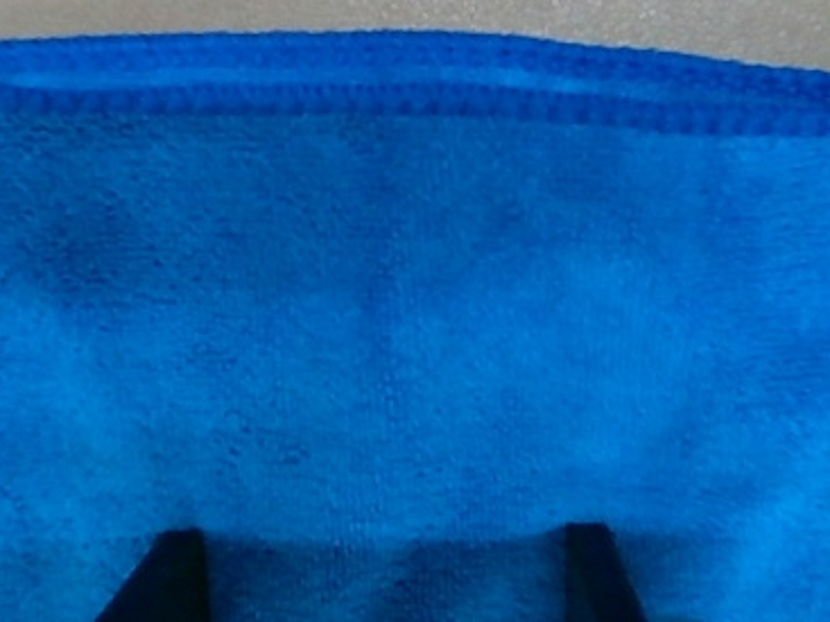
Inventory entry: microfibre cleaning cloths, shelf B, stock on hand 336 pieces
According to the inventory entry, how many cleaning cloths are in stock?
336 pieces
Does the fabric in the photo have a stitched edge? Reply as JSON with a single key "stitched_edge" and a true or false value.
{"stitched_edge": true}
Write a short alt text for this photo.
Close-up of a soft blue cloth
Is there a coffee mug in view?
No, there is no coffee mug in view.
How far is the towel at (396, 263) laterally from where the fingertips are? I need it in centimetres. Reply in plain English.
About 0.3 cm to the right, I think.
